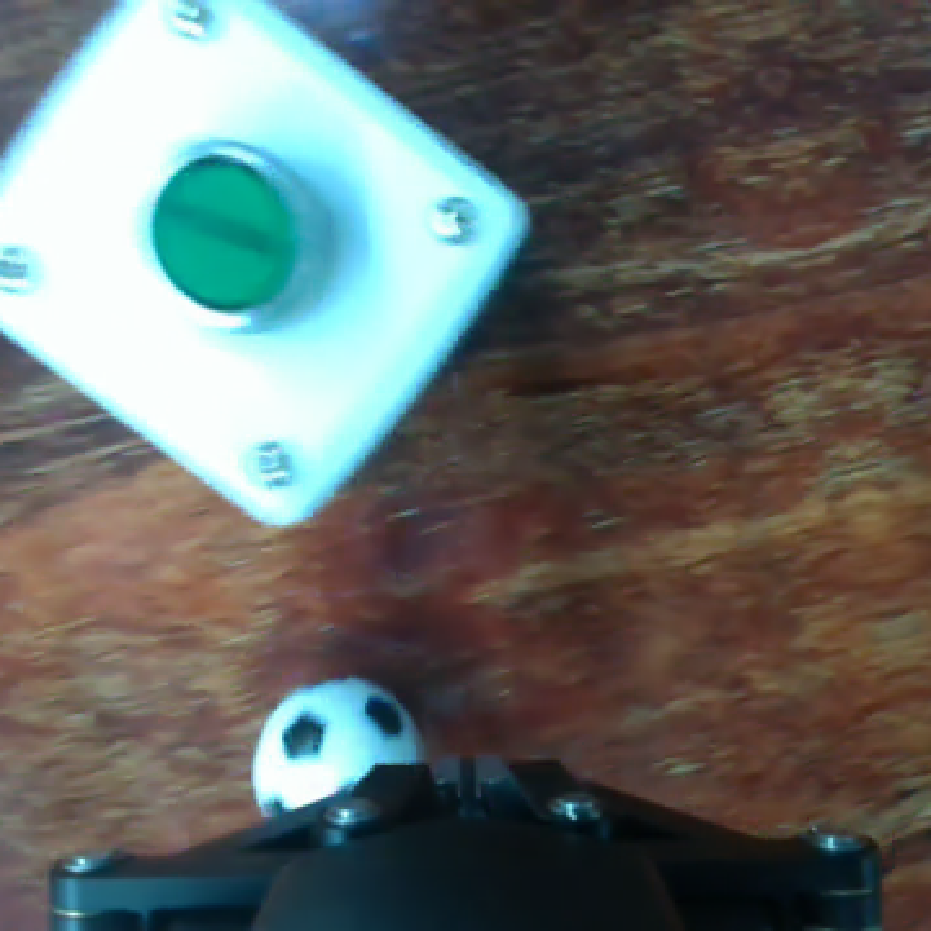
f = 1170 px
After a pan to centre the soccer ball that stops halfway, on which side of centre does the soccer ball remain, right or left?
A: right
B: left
B: left

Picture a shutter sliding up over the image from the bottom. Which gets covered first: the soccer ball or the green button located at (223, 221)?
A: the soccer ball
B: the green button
A: the soccer ball

